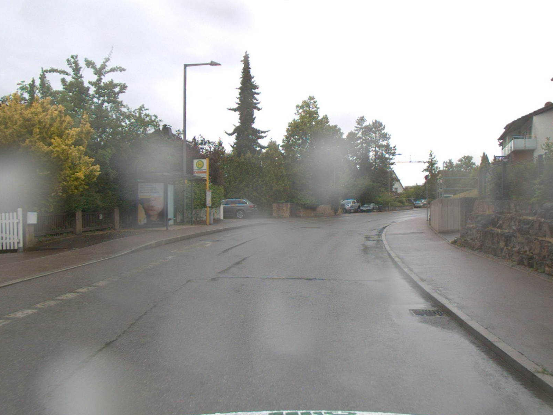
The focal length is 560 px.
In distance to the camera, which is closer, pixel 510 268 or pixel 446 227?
pixel 510 268

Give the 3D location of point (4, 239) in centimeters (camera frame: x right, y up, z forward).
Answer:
(-781, -86, 1615)

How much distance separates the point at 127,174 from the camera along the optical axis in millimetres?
23398

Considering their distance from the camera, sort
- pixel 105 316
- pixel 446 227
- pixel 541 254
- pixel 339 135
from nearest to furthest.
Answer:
1. pixel 105 316
2. pixel 541 254
3. pixel 446 227
4. pixel 339 135

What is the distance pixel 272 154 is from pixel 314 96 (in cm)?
1184

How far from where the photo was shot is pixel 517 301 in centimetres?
810

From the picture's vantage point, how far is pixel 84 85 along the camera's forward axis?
72.6 ft

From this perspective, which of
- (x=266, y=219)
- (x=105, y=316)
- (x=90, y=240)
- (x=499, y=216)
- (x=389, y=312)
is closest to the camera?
(x=105, y=316)

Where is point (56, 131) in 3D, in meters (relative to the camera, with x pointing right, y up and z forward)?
(-7.03, 2.32, 17.89)

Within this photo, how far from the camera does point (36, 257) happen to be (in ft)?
45.9

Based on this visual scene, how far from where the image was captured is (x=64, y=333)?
6.45m

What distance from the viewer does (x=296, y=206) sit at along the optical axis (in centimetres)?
5110

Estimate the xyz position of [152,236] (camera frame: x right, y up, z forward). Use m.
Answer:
(-4.42, -0.97, 19.87)

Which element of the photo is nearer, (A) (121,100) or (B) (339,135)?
(A) (121,100)

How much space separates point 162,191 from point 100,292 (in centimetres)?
1512

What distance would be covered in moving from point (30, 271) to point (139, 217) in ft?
43.1

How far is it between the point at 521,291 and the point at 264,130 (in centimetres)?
4752

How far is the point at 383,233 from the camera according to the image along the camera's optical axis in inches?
1034

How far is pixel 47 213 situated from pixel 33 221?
1.27m

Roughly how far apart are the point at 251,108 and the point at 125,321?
4868cm

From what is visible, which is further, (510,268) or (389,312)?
(510,268)

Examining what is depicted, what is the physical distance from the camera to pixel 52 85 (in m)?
19.8

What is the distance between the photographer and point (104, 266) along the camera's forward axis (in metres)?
12.6
